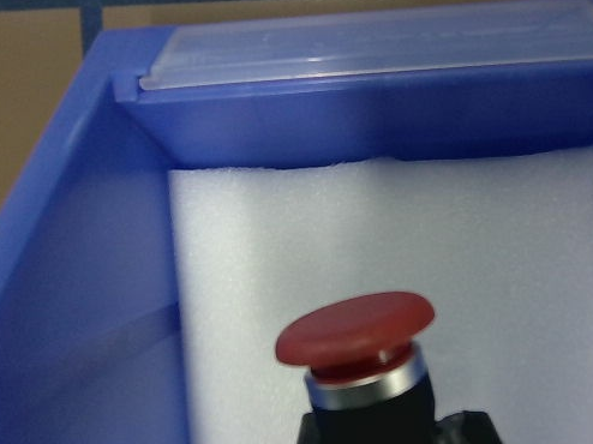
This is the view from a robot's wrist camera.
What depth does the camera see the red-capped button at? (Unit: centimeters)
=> 14
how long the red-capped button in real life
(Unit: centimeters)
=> 4
